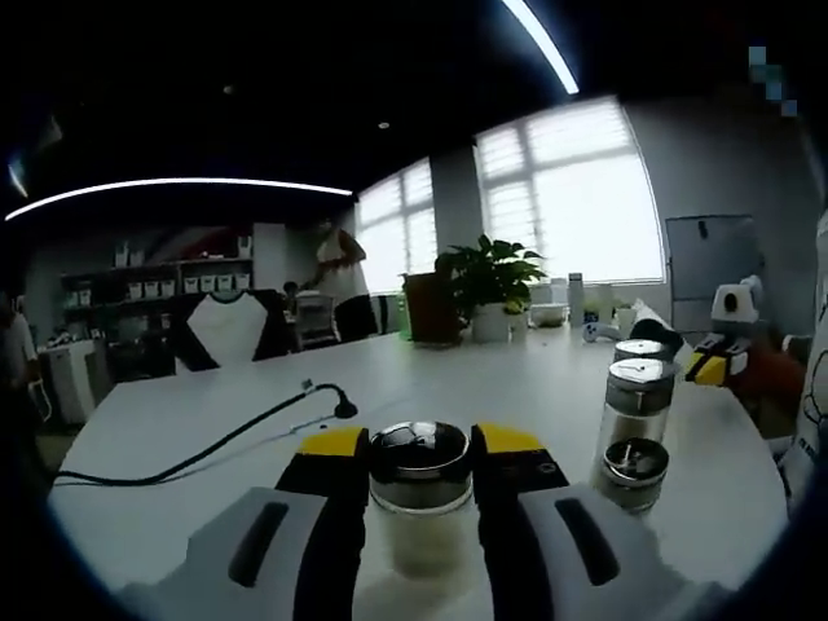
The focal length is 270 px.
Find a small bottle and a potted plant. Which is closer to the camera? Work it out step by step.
Small bottle: at (576, 278), depth ~ 101.1 cm
Potted plant: at (487, 277), depth ~ 91.7 cm
Depths: 91.7 < 101.1
Answer: potted plant
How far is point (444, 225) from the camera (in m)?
3.064
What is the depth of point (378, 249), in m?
3.982
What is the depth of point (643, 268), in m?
1.681
